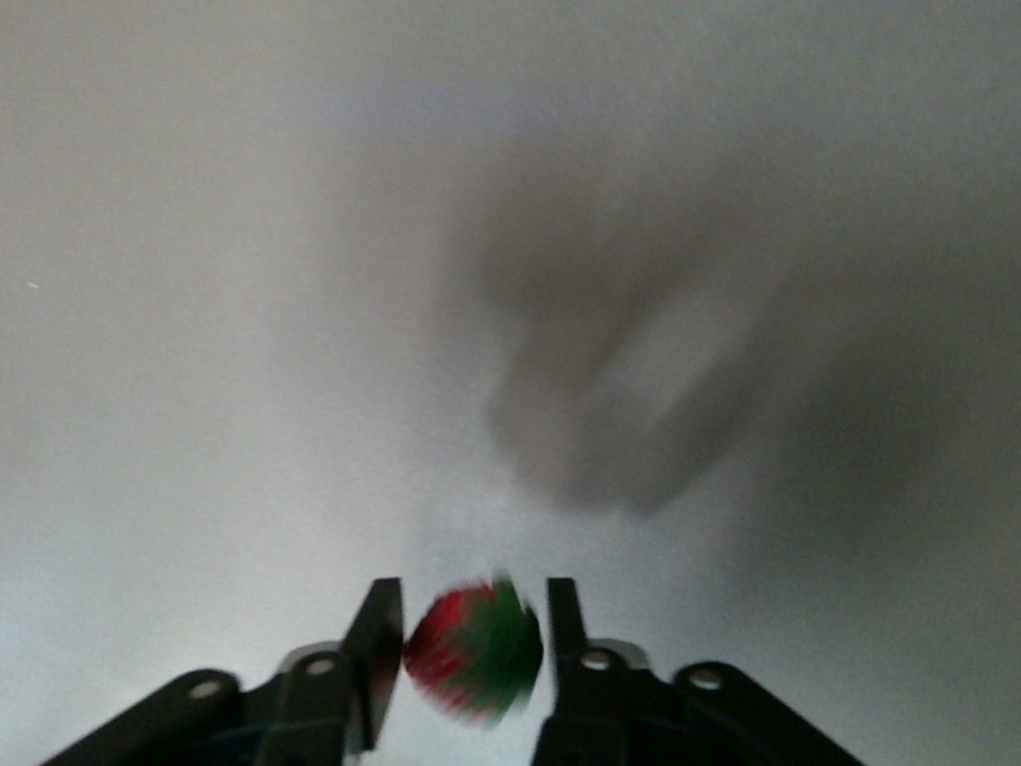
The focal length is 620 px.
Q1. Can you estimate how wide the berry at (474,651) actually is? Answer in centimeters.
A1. 3.2 centimetres

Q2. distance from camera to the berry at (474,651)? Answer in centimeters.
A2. 14.0 centimetres

